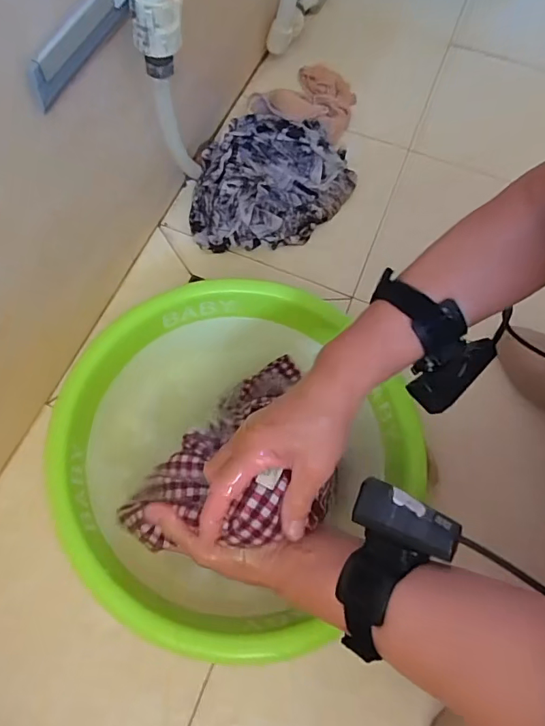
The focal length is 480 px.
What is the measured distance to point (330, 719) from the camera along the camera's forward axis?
488 millimetres

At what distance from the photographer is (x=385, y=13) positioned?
121.0 centimetres

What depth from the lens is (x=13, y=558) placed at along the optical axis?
0.51 metres

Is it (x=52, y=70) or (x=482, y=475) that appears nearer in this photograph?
(x=52, y=70)

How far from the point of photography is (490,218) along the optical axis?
0.35 m

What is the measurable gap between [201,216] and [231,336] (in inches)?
7.55

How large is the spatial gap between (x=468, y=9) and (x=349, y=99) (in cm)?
92.7

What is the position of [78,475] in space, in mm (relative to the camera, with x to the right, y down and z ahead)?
(-189, 105, 451)

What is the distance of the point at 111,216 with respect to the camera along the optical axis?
0.53 metres

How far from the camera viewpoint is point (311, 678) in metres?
0.50

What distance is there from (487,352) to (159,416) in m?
0.36

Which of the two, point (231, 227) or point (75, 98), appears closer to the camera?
point (75, 98)

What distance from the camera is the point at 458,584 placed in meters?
0.33

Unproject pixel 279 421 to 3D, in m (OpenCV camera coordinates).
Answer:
(0.002, 0.040, 0.350)

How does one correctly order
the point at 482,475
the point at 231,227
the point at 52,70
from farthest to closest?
1. the point at 231,227
2. the point at 482,475
3. the point at 52,70

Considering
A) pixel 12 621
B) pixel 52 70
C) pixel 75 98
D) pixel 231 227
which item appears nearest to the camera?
pixel 52 70

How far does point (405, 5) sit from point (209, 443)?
1.33m

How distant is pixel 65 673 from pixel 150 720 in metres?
0.09

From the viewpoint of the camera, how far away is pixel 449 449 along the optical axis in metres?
0.58

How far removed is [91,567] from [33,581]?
161 mm

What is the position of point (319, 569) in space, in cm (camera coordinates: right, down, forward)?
(3.2, 14.9, 36.7)

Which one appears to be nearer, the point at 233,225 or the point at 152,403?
the point at 152,403

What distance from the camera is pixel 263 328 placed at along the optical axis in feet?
1.92
